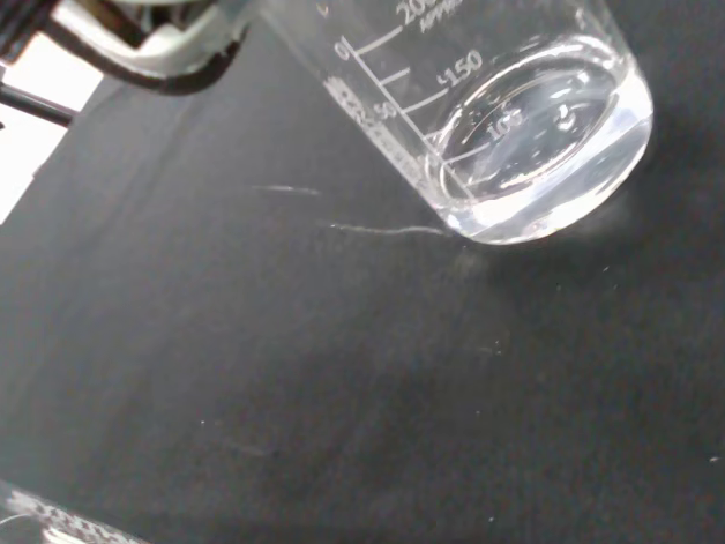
Question: Tell me how far into the scene the spot at (584, 141) sits, measured from the camera. Use cm. No need to be exact. Answer in JSON.
Answer: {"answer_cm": 17}

Question: Tell me how far into the scene the spot at (178, 153) sits, measured from the camera. Use cm. No need to be exact. Answer in JSON.
Answer: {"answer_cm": 42}

Question: Tell me how far into the scene the spot at (576, 374) sits, measured from the camera. Use cm. No need to be exact. Answer in JSON.
Answer: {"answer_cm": 16}

Question: Tell me how far into the scene the spot at (58, 332) sits, measured from the camera. Use cm. No need to be exact. Answer in JSON.
Answer: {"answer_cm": 37}

Question: Tell me how far into the scene the spot at (80, 340) sits, measured from the camera. Use cm. No need to be exact. Answer in JSON.
Answer: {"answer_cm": 35}

Question: Tell me how far into the scene the spot at (334, 379) sits, measured from the camera. Use cm. No need to be exact. Answer in JSON.
Answer: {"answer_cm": 21}

Question: Range to the spot at (313, 44)? Use cm. No need to be exact. Answer in JSON.
Answer: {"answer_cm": 16}

Question: Compute the norm of the vector from the spot at (178, 153) to the spot at (313, 44). Use cm. No need to be exact. Answer in JSON.
Answer: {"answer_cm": 28}

